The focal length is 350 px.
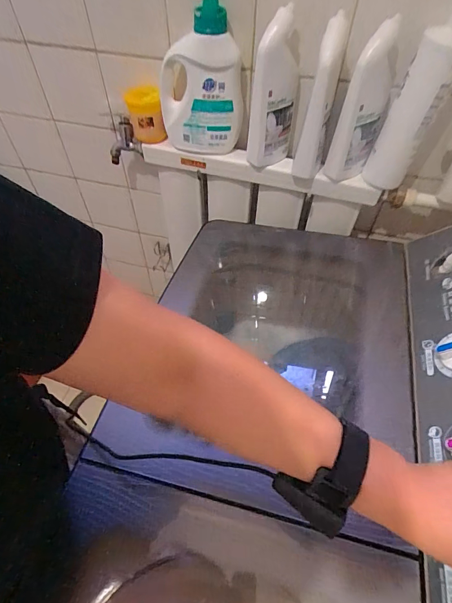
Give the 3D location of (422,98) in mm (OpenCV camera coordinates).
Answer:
(301, -311, 544)

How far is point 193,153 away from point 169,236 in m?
0.37

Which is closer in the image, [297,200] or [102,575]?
[102,575]

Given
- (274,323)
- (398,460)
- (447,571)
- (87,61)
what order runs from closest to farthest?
(398,460)
(447,571)
(87,61)
(274,323)

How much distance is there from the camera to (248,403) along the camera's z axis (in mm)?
286

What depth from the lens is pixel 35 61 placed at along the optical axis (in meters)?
0.80

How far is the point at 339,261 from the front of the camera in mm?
713

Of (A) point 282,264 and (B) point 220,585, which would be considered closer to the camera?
(B) point 220,585

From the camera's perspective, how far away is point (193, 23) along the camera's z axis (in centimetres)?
67.8

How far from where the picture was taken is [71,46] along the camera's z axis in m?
0.75

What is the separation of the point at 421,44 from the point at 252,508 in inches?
26.13

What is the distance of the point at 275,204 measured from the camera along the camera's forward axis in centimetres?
81.5

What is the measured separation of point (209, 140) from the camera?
72.5 cm

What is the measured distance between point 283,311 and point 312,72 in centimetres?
55.2

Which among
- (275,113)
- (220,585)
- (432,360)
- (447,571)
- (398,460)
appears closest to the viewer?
(398,460)

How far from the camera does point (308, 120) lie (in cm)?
62.2

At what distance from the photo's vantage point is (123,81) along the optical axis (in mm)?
784

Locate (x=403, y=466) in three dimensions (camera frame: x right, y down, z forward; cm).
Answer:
(15.3, 14.1, 30.4)

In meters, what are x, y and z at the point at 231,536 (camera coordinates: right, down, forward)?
(0.006, 0.272, 0.411)

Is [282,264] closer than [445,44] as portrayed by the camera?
No

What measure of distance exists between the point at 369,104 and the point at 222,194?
360 mm

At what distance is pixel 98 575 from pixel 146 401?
10.69 inches

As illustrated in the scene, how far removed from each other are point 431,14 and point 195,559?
80.3 centimetres
